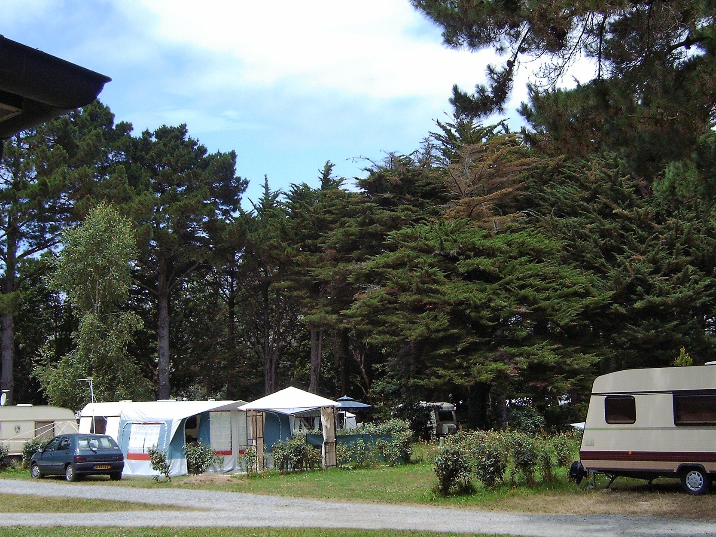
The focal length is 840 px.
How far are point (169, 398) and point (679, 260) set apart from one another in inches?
1069

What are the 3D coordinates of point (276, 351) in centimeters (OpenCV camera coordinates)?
(-471, 485, 4880)

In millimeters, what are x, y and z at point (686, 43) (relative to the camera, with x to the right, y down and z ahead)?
(4078, -2793, 10344)

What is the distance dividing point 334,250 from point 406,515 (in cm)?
2743

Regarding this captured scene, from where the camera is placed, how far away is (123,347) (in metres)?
39.9

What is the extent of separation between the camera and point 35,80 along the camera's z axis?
2.64 metres

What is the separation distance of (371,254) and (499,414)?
9.57 m

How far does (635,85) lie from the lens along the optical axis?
10.6 metres

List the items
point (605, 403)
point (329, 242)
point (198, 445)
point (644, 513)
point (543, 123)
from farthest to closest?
point (329, 242), point (198, 445), point (605, 403), point (644, 513), point (543, 123)

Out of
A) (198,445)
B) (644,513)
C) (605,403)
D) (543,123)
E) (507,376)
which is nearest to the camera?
(543,123)

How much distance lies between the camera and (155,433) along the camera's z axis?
2429 centimetres

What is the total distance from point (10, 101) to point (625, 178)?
34.0 meters

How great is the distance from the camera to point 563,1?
954cm

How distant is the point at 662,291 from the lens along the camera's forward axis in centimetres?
3269

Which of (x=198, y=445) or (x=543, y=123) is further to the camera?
(x=198, y=445)

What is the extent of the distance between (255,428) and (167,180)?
81.2ft

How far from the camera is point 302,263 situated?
41908 millimetres

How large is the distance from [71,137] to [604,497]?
35389mm

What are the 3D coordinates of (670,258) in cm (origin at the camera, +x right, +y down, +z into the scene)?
(1248, -40, 3311)

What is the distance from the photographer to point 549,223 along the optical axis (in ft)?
115

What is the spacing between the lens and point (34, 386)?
49.9 metres

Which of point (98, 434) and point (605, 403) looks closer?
point (605, 403)

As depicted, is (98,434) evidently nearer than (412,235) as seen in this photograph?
Yes
